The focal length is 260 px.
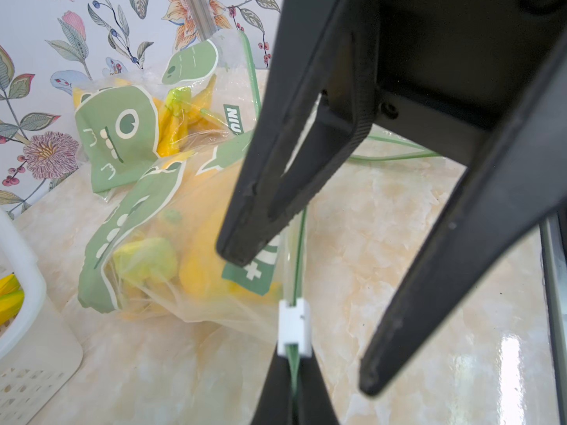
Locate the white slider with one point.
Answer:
[293,328]

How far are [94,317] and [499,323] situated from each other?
0.404 m

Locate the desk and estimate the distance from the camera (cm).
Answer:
[391,255], 27.6 cm

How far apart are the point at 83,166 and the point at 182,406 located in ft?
1.513

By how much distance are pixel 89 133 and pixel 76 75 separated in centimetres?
18.2

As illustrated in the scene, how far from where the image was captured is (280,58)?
0.055m

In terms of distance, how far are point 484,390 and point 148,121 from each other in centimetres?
46.7

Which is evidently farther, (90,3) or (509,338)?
(90,3)

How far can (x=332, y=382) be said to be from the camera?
0.223 metres

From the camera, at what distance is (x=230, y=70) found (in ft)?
1.386

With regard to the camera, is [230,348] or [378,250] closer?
[230,348]

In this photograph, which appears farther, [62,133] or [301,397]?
[62,133]

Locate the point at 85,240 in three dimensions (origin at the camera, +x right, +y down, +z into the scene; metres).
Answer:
(-0.279, 0.036, 0.388)

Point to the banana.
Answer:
[204,255]

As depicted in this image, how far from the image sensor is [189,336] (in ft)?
0.894

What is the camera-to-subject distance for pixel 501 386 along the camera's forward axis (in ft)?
0.645

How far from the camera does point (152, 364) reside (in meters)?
0.264

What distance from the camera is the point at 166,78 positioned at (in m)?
0.425

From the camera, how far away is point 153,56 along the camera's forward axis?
0.620 meters

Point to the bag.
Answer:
(175, 223)

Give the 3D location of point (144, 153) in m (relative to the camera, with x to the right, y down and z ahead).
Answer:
(-0.203, -0.082, 0.395)
